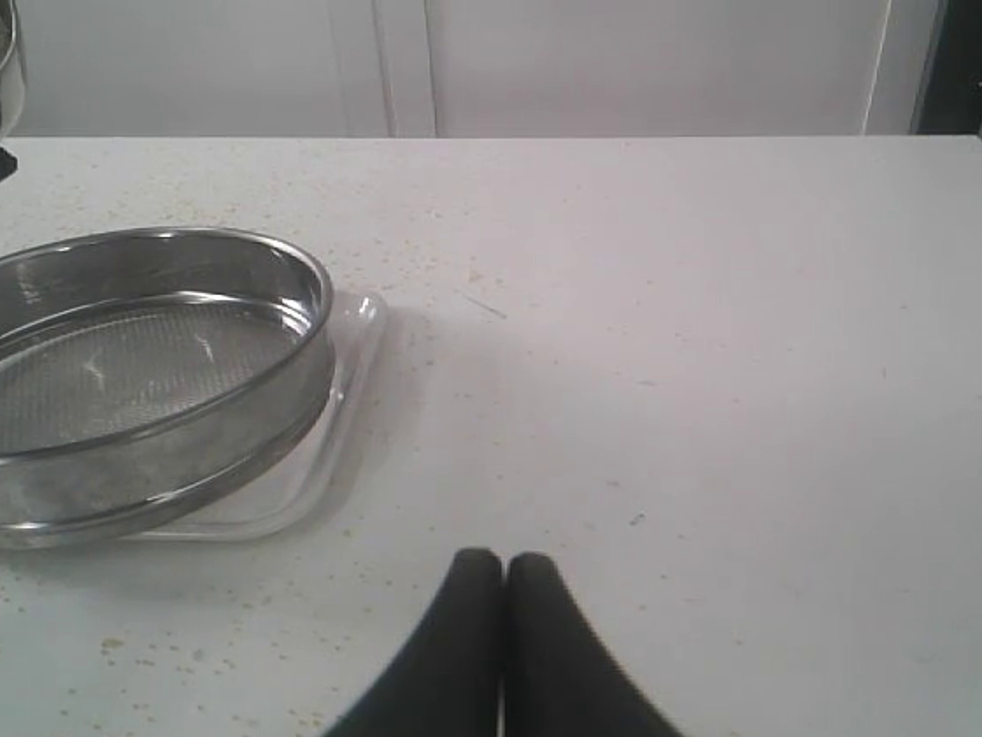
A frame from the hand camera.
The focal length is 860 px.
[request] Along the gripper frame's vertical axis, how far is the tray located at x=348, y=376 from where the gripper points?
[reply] Down by 7.6 cm.
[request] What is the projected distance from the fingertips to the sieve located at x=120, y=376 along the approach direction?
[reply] 32.2 cm.
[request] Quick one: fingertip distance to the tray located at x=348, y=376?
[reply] 32.7 cm.
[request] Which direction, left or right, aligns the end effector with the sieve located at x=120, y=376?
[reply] Left.
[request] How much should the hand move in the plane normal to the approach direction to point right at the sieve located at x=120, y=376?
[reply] Left by 19.4 cm and down by 8.1 cm.
